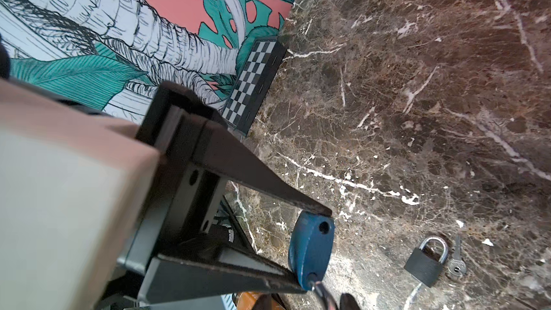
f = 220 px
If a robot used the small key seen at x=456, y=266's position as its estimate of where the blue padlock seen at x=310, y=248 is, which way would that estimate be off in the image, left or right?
Right.
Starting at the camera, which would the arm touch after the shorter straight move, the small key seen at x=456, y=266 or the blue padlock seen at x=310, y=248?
The blue padlock.
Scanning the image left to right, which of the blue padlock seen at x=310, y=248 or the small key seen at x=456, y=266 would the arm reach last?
The small key.
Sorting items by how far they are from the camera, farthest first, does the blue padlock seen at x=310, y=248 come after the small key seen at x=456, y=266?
Yes.
